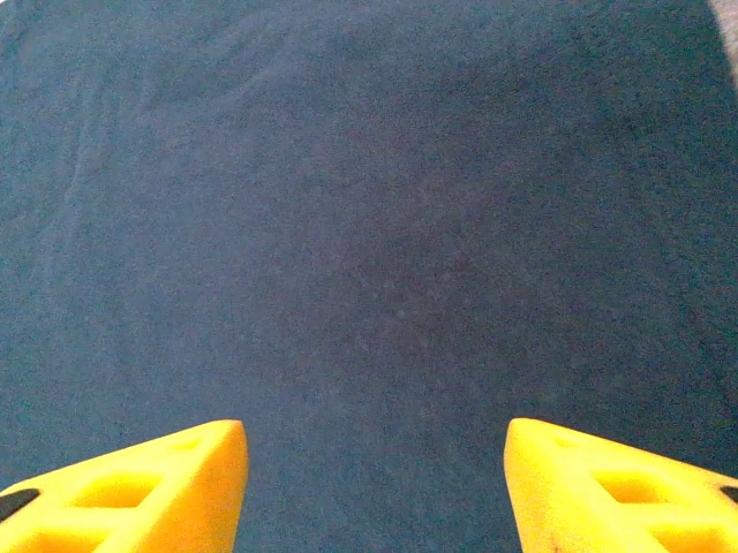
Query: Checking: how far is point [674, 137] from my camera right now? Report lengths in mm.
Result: around 110 millimeters
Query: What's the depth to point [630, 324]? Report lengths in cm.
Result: around 11.0 centimeters
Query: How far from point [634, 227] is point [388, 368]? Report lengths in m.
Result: around 0.076 meters
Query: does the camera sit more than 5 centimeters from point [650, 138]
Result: yes
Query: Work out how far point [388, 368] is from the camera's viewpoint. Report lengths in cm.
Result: around 13.4 centimeters
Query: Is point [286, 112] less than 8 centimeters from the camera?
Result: no
